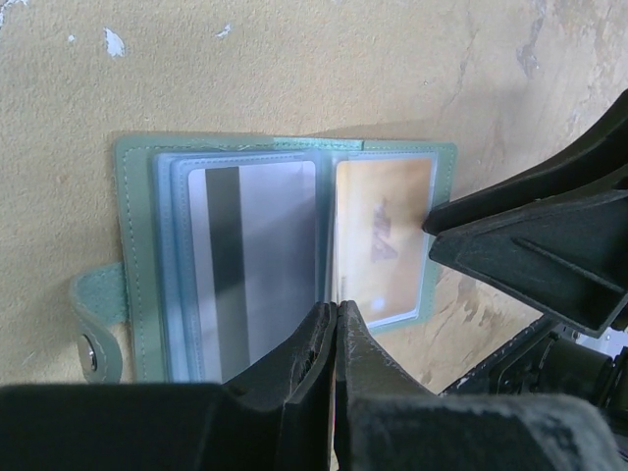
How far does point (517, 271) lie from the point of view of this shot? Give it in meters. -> 0.178 meters.
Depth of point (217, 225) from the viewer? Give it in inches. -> 6.2 inches.
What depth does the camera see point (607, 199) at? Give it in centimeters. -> 15.3 centimeters.
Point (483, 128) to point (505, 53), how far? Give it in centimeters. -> 5.1 centimeters.
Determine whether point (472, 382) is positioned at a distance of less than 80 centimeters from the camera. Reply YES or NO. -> YES.
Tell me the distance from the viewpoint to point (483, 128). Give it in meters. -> 0.270 meters.
